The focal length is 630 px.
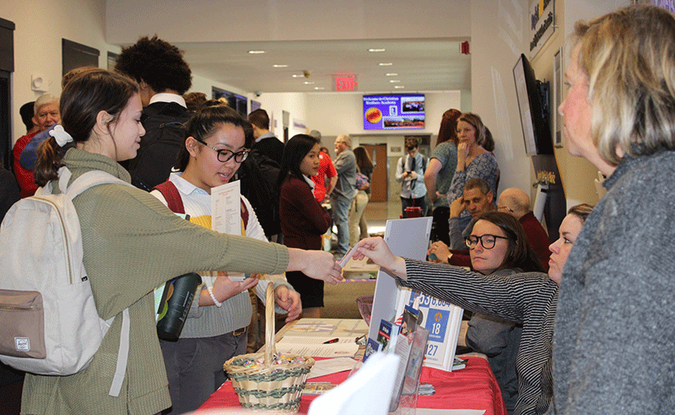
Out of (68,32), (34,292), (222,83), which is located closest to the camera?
(34,292)

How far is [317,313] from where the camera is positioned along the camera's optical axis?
4.38 m

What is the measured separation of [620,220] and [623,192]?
43 mm

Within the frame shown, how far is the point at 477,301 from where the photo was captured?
87.7 inches

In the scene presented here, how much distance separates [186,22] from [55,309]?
637 centimetres

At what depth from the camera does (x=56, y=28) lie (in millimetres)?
6359

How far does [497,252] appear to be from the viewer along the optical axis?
2895 mm

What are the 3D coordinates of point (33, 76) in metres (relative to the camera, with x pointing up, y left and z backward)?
(1.24, 2.88, -5.99)

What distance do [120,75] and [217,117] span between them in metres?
0.65

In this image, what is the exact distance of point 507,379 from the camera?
2.65 metres

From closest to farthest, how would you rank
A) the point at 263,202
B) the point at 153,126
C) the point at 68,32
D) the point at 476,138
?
the point at 153,126 → the point at 263,202 → the point at 476,138 → the point at 68,32

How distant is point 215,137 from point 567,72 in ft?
5.00

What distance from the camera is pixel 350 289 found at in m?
8.08

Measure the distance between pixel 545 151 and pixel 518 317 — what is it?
198 centimetres

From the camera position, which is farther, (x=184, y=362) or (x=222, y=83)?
(x=222, y=83)

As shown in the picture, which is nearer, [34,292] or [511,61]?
[34,292]

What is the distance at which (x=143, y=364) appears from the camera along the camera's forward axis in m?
1.59

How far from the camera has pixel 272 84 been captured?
13.2 meters

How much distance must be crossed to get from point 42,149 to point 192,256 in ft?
1.59

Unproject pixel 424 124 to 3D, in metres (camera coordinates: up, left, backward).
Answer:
(2.50, -2.63, -19.09)

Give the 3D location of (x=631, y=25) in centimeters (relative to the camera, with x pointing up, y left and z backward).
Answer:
(27, -44, -95)

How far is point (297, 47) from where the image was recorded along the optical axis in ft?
27.4

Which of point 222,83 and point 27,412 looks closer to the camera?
point 27,412
